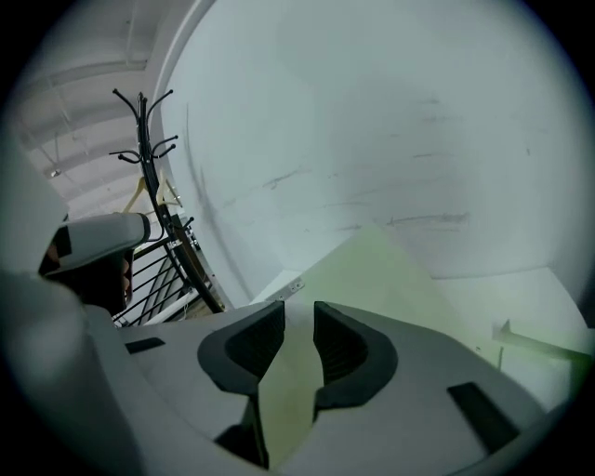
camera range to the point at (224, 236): 66.9 cm
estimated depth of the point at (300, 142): 28.6 cm
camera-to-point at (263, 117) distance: 30.2 cm
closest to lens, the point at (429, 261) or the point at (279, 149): The point at (429, 261)
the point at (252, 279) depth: 68.5 cm
